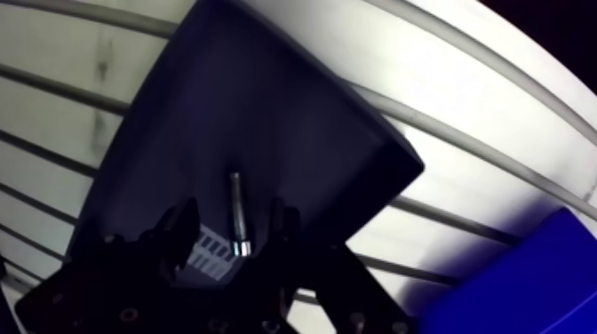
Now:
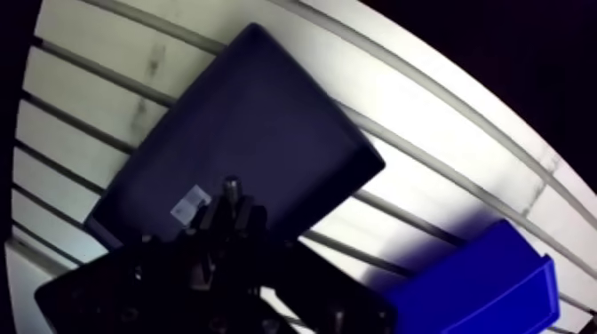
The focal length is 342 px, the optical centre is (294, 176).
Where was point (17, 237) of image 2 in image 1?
[12, 274]
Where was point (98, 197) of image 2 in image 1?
[72, 227]
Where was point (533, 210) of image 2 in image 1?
[595, 193]
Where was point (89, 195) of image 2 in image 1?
[63, 226]
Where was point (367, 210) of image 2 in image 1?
[402, 216]
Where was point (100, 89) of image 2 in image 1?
[50, 106]
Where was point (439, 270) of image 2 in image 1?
[490, 276]
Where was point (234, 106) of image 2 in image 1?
[208, 104]
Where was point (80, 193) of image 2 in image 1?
[53, 224]
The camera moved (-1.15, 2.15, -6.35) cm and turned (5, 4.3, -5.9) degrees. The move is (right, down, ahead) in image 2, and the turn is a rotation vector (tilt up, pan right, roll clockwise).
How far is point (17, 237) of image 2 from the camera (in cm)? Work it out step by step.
In image 1: (12, 274)
Lens distortion: too large to triangulate
Depth by eye ≈ 28.3 cm
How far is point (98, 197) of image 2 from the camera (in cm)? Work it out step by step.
In image 1: (72, 227)
Lens distortion: too large to triangulate
Depth by eye ≈ 26.3 cm
